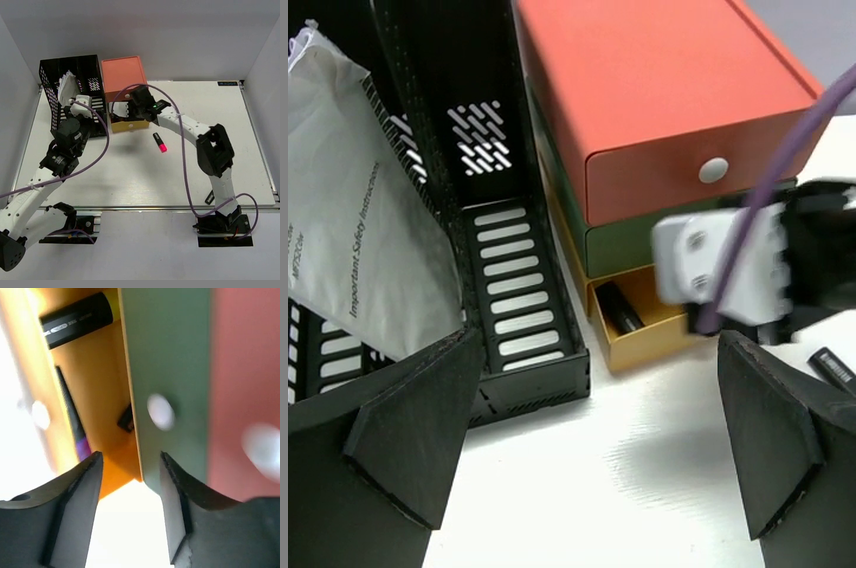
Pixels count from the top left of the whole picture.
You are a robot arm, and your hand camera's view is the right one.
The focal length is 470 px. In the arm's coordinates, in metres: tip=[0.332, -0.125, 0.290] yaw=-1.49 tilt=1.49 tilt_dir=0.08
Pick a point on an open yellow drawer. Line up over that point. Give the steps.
Open yellow drawer: pixel (647, 337)
Going straight down, the gripper lands at: (584, 502)
Offset right in the picture ≈ 0.048 m
Offset up in the picture ≈ 0.124 m
Picture right, in the arm's axes = (cos(yaw), sin(yaw)) = (cos(-1.49), sin(-1.49)) = (0.081, -0.997)
Picture up, in the arm's axes = (-sin(yaw), cos(yaw)) = (0.997, 0.081)
Move = offset right × picture right + offset up × picture up = 0.048 × (0.081, -0.997) + 0.124 × (0.997, 0.081) = (0.128, -0.038) m
Target = tip + move = (0.332, -0.125) + (0.128, -0.038) = (0.460, -0.163) m
Length of the move = √(0.128² + (-0.038)²) = 0.134 m
Lined up already (within 0.02 m)? 0.134 ≥ 0.02, so no
